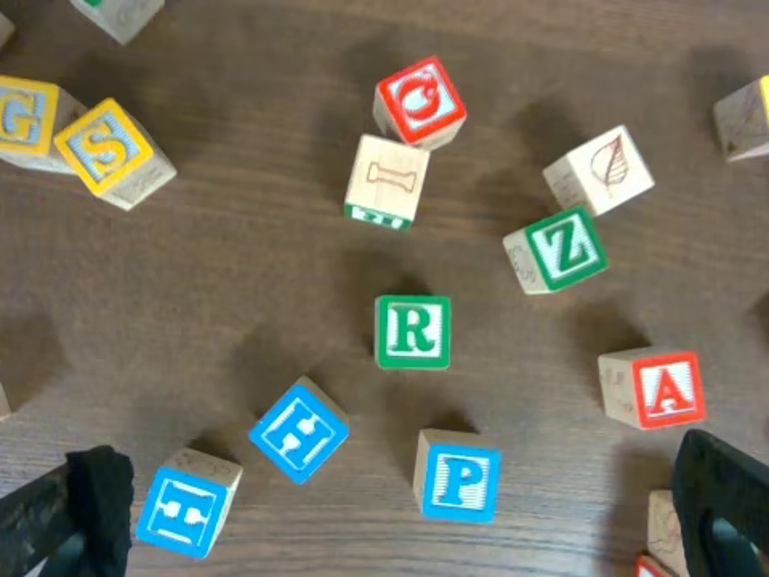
In the photo, the red-lettered cube seen at (651, 382) appears, relative to the yellow cube seen at (28, 109), more to the right.
The answer for where the yellow cube seen at (28, 109) is vertically in the image relative to the red-lettered cube seen at (651, 382) is up.
